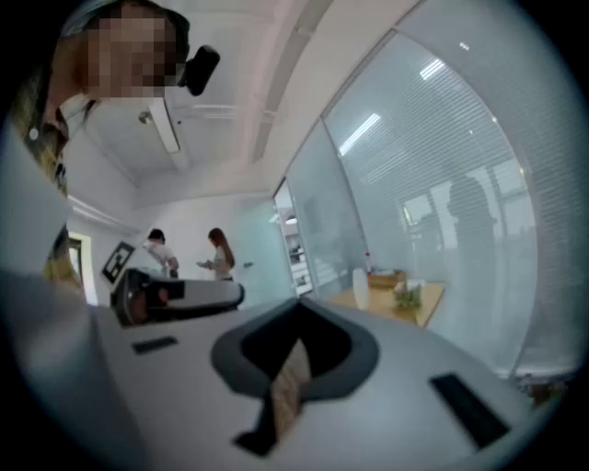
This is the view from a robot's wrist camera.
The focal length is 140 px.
Question: What's the distance between the surface at <240, 126> and the vase @ <361, 290>? Use m.
Answer: 3.25

Question: For the surface at <219, 141> and the vase @ <361, 290>, whose distance to the camera is larger?
Answer: surface at <219, 141>

Question: Kindly provide the distance between the surface at <219, 141> and the surface at <379, 246>. Use m.
Answer: 3.44

Question: Work out how far the surface at <379, 246> is from the camera's viewpoint. Use m.
Answer: 0.94

Question: How much is the distance from the surface at <245, 200> to the surface at <289, 238>? Use m.
Answer: 1.31

Question: Can you tell me whether the surface at <259, 266> or the surface at <259, 176> is closer to the camera?
Answer: surface at <259, 266>

